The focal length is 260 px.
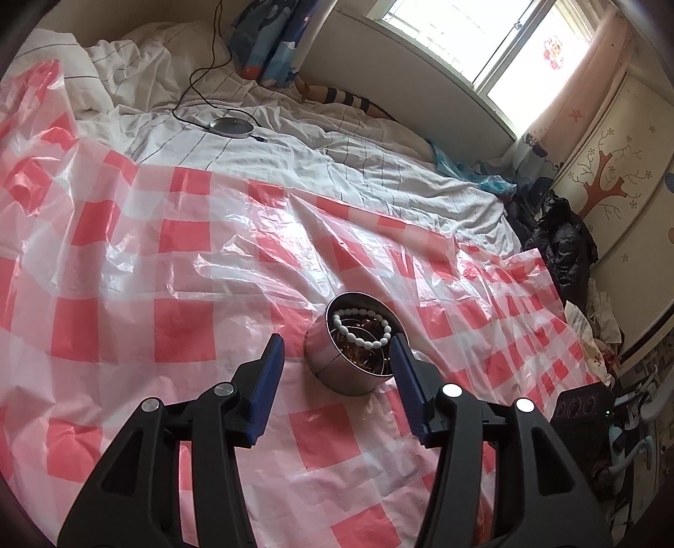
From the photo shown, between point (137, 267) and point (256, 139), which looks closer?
point (137, 267)

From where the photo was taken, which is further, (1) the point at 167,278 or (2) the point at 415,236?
(2) the point at 415,236

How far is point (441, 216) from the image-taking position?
69.7 cm

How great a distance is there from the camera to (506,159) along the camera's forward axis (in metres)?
1.08

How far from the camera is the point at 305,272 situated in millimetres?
310

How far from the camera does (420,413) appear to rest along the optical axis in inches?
2.89

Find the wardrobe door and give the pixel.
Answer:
(606,190)

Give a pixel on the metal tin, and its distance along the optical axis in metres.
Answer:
(337, 367), 0.219 metres

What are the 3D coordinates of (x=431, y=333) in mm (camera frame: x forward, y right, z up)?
(342, 136, -83)

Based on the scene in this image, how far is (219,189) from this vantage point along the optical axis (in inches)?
12.55

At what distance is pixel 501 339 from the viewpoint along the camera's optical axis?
15.68 inches

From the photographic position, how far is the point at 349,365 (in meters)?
0.21

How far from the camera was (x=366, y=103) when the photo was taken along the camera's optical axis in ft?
2.90

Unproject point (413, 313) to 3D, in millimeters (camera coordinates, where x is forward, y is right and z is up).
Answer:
(343, 107, -53)

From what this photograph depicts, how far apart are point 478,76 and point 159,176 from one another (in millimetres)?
1502

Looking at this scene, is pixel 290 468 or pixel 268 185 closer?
pixel 290 468

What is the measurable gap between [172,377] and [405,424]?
228 millimetres

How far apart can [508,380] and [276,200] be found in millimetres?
478

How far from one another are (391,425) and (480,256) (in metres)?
0.57

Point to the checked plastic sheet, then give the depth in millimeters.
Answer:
[169, 253], 216 millimeters
